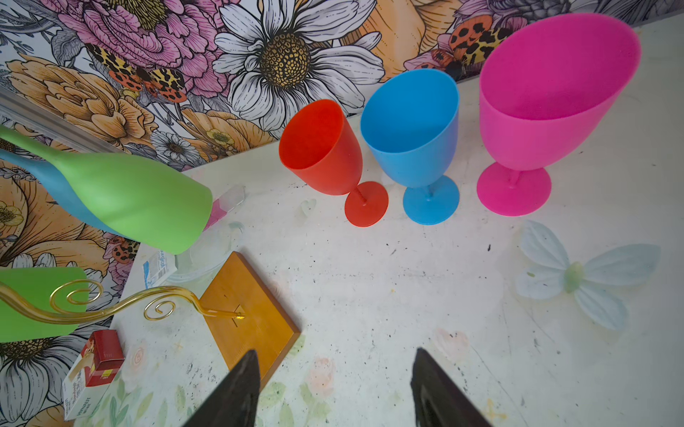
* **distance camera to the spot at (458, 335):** 27.5 cm
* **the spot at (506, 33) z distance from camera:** 34.0 cm
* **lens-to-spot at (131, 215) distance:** 21.8 cm
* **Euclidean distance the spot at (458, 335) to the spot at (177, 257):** 62.3 cm
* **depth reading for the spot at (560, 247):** 25.7 cm
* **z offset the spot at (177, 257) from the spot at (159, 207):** 36.7 cm
